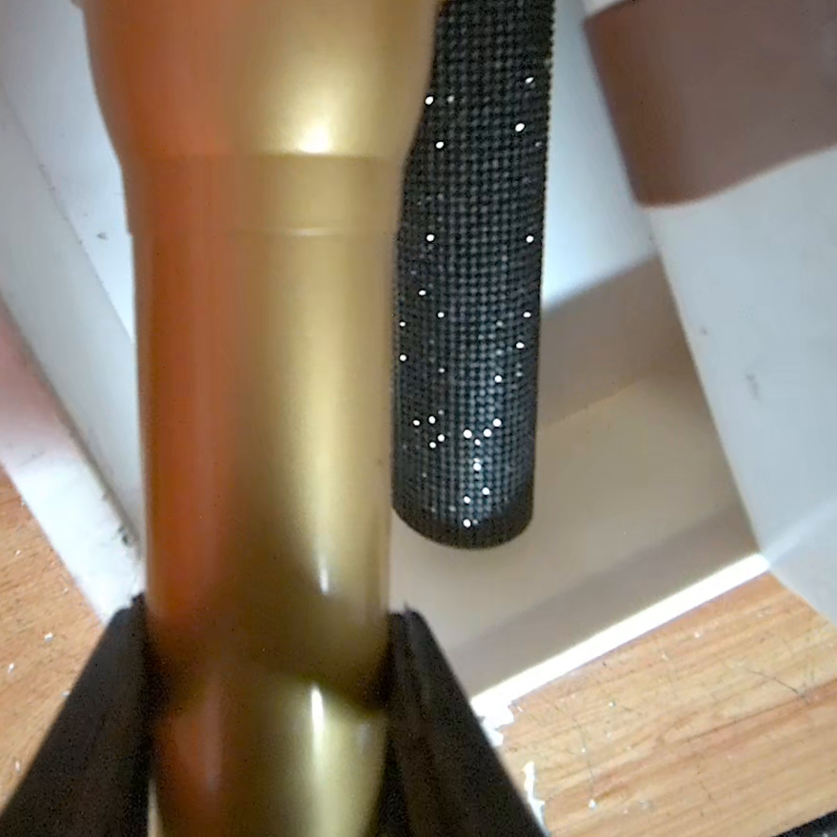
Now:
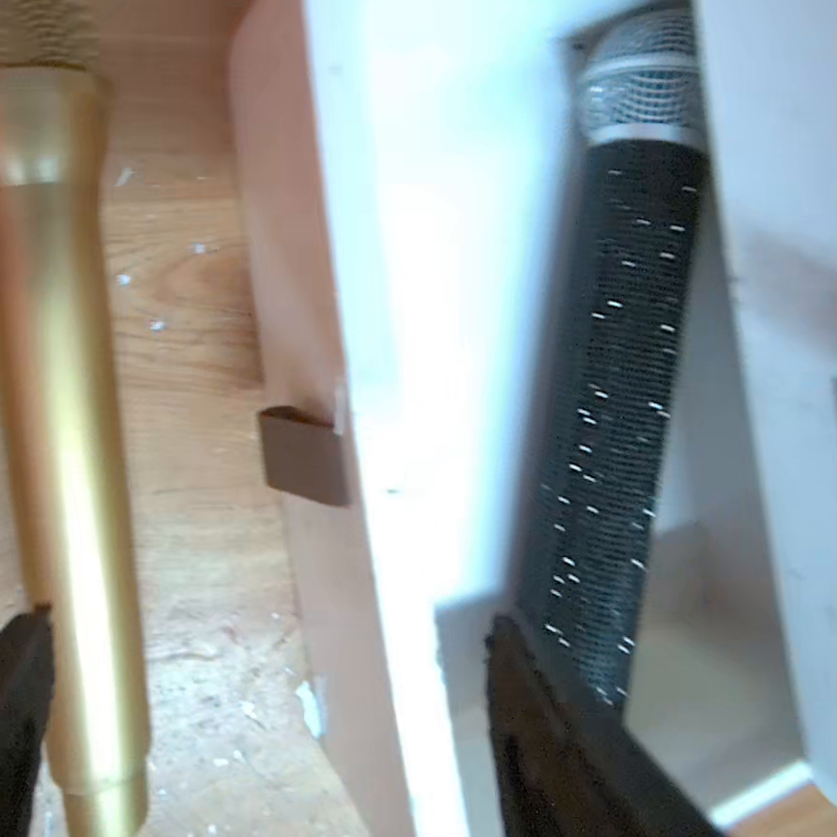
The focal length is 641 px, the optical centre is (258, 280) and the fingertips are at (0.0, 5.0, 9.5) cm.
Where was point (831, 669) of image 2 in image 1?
[763, 453]
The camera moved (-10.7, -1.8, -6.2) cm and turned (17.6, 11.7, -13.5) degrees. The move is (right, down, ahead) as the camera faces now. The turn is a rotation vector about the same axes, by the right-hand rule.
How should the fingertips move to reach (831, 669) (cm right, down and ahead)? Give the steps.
Match in image 1: (763, 453)
Lens distortion: small
Without the rotation = (763, 453) rotated by (-17.6, -11.7, 13.5) degrees = (563, 759)
Parallax in x = 563 - 831 = -268 px
Pixels from centre = 563 - 258 = 305 px
Depth = (focal length * move right - pixels from centre * move ahead) / parallax = (641 * (-10.7) - 305 * (-6.2)) / (-268) = (-6858.7 - (-1891)) / (-268) = -4967.7 / (-268) = 18.5 cm
Right of the camera: about 16.6 cm
Down from the camera: about 10.6 cm
From the fingertips = (right, down, depth) - fingertips = (16.6, 10.6, 18.5) - (0.0, 5.0, 9.5) = (16.6, 5.6, 9.0) cm
If I closed now, would that point be between the fingertips? no
